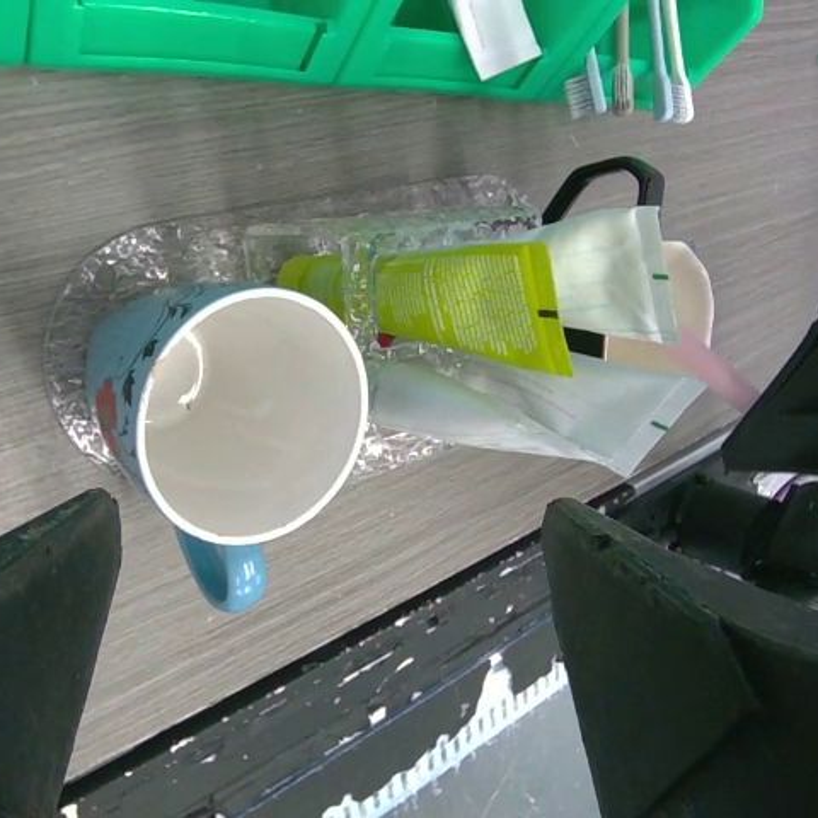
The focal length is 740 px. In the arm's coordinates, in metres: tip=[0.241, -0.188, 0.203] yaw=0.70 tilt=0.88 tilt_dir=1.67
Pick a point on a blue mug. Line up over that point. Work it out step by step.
Blue mug: pixel (227, 391)
Spot straight below the gripper: (74, 387)
Offset right in the image ≈ 0.053 m
Offset up in the image ≈ -0.002 m
Image right, in the arm's axes = (cos(yaw), sin(yaw)) = (cos(0.70), sin(0.70)) = (0.765, 0.644)
Image up, in the arm's axes = (-sin(yaw), cos(yaw)) = (-0.644, 0.765)
Move = offset right · image right + offset up · image up = 0.053 · (0.765, 0.644) + (-0.002) · (-0.644, 0.765) = (0.042, 0.033) m
Goal = tip + move = (0.241, -0.188) + (0.042, 0.033) = (0.283, -0.155) m
Distance to move = √(0.042² + 0.033²) = 0.053 m
Lined up before the move (within 0.02 m)? 0.053 ≥ 0.02, so no
